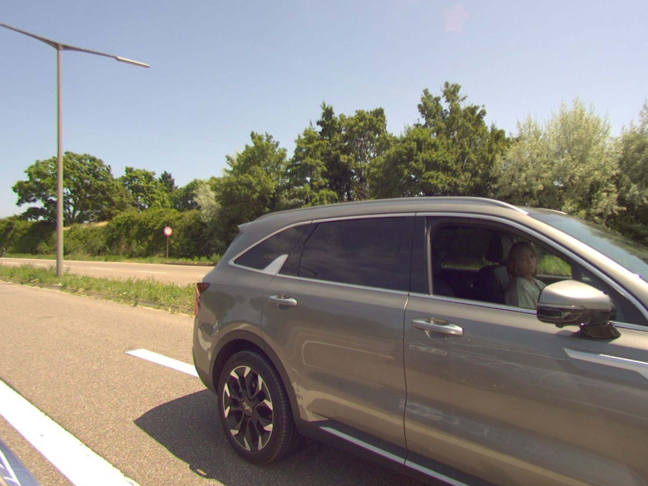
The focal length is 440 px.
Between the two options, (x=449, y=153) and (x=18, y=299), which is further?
(x=449, y=153)

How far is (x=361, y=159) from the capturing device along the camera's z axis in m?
30.4

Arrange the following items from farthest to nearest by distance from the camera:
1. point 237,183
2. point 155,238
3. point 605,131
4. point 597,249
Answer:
point 155,238, point 237,183, point 605,131, point 597,249

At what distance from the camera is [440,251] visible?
226 cm

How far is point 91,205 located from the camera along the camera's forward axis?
63203 mm

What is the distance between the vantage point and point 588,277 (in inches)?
119

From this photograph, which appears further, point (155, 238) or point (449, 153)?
point (155, 238)

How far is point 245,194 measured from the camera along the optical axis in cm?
2829

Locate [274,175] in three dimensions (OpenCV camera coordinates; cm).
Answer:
(-368, -488, 3273)

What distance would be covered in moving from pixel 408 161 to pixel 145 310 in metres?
16.0

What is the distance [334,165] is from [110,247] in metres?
27.5

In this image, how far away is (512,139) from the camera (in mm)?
23880

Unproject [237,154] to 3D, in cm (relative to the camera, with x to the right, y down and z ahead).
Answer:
(-569, -573, 2917)

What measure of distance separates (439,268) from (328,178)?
1099 inches

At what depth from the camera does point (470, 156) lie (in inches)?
886

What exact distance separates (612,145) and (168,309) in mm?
20433

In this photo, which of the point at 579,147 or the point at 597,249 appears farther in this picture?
the point at 579,147

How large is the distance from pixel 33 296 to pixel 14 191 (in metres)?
53.6

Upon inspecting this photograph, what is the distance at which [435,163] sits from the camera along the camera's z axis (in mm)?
22009

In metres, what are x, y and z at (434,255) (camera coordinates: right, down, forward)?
(0.57, 0.06, 2.19)

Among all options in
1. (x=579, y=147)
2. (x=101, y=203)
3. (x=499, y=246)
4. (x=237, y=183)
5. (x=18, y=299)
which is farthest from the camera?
(x=101, y=203)

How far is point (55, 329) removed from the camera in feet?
26.3

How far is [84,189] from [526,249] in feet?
218
